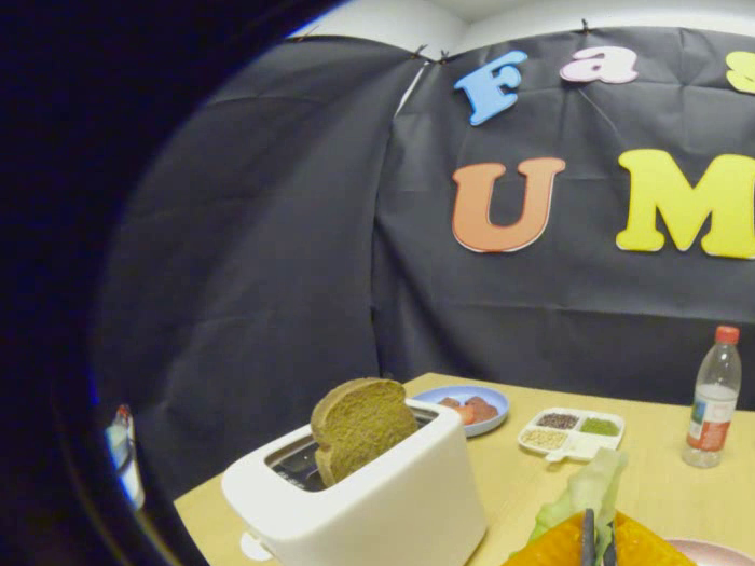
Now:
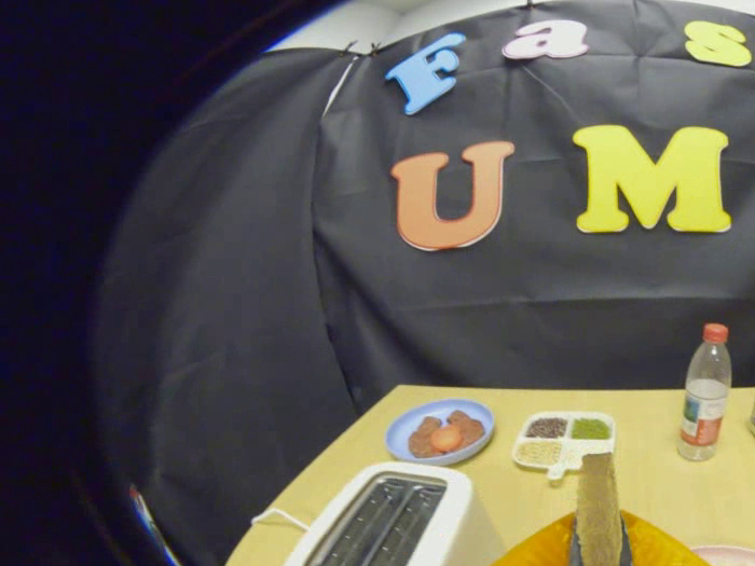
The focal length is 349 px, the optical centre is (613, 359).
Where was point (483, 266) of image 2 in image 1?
[526, 272]
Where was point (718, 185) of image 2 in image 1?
[752, 213]
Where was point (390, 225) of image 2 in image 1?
[446, 225]
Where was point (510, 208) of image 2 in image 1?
[556, 221]
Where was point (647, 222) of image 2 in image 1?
[682, 244]
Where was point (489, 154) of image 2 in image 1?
[541, 169]
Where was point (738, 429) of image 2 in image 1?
[747, 445]
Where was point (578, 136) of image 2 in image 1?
[623, 158]
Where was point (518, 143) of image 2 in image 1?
[568, 161]
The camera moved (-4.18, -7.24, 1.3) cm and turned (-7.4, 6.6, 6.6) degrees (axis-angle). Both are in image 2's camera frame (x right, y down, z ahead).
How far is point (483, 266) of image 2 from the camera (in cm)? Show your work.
In image 1: (526, 272)
Lens distortion: too large to triangulate
Depth by eye ≈ 75.5 cm
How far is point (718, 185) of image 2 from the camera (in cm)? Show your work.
In image 1: (752, 213)
Lens distortion: too large to triangulate
Depth by eye ≈ 70.8 cm
